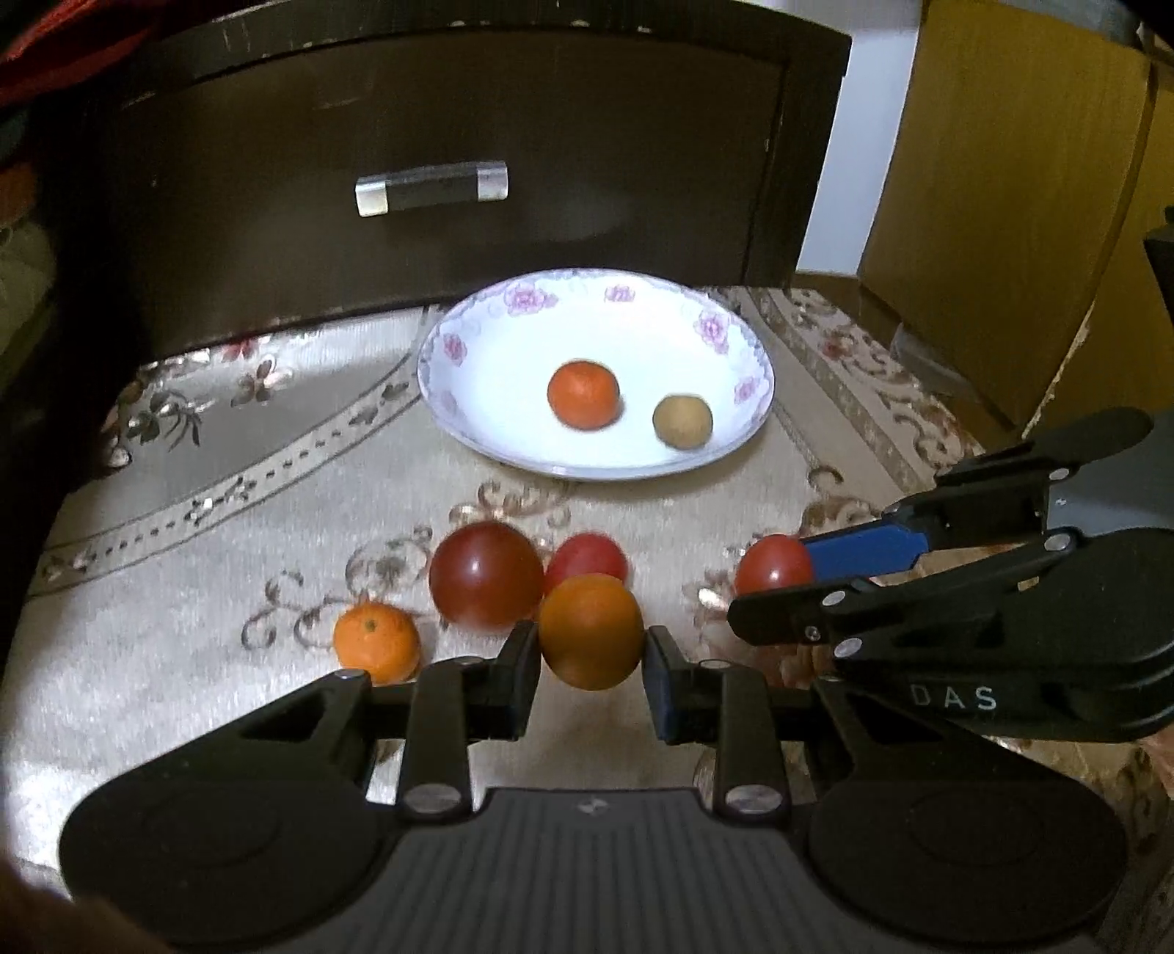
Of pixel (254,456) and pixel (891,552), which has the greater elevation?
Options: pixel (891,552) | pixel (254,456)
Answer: pixel (891,552)
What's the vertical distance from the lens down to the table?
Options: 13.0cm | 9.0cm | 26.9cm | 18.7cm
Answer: 18.7cm
